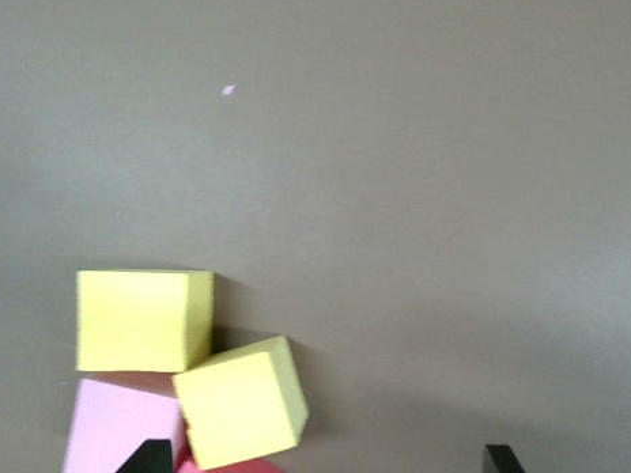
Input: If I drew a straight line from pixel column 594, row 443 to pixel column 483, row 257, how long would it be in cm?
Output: 15.5
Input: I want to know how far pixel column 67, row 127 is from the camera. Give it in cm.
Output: 38.8
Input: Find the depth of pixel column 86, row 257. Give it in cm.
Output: 38.4
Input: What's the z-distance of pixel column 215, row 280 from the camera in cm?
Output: 37.5
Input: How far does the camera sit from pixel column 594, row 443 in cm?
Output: 34.6
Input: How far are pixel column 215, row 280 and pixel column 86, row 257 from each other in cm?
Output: 9.2
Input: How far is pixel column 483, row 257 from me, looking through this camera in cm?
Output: 35.9
